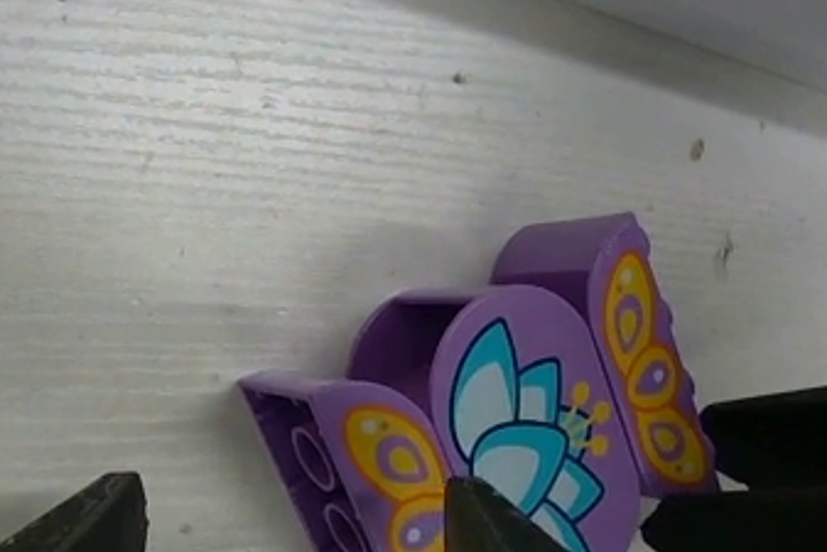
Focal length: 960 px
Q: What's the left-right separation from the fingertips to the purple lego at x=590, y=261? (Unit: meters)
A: Should be 0.053 meters to the right.
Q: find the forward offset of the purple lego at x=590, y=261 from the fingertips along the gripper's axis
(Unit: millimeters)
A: The purple lego at x=590, y=261 is 49 millimeters ahead.
